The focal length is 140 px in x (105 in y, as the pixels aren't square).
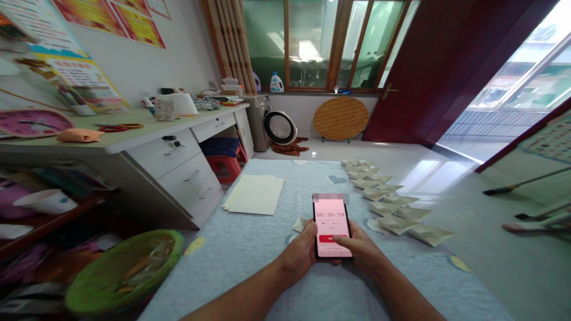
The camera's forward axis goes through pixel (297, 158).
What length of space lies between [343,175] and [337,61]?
2151 mm

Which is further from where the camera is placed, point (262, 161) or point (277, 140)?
point (277, 140)

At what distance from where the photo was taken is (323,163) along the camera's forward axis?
0.677 m

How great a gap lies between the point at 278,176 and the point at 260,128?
1304mm

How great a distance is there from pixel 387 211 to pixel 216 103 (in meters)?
1.187

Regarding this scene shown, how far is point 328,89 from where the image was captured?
6.614ft

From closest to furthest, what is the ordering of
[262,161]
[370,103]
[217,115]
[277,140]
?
[262,161], [217,115], [277,140], [370,103]

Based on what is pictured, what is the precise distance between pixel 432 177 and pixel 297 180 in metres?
4.862

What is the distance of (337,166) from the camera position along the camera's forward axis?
0.655 m

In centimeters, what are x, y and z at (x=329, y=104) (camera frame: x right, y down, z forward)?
(45.0, -101.8, 195.9)

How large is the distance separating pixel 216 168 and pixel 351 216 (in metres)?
1.552

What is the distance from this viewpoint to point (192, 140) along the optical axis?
70.9cm

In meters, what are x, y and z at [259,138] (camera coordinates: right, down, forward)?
(-0.487, -0.339, 1.786)

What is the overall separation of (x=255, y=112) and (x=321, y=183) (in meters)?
1.374

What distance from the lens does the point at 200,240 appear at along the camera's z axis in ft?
1.072

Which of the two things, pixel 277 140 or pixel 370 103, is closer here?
pixel 277 140

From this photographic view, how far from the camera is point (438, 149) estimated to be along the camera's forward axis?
2.854m

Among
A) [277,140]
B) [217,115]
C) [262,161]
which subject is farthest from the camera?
[277,140]

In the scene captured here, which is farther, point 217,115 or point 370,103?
point 370,103

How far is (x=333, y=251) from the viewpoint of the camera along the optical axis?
0.286m

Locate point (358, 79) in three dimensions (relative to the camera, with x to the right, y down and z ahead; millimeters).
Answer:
(942, -1604, 2116)

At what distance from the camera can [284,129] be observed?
1772 mm

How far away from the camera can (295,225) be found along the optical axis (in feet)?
1.212
